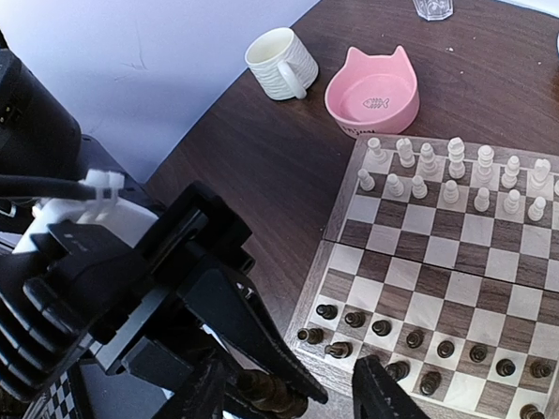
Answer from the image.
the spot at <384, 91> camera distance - 0.406 m
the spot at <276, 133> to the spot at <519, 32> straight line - 0.431 m
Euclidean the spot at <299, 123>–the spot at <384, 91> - 0.136 m
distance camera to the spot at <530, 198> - 0.244 m
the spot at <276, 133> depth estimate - 0.486 m
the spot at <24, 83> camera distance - 0.095 m
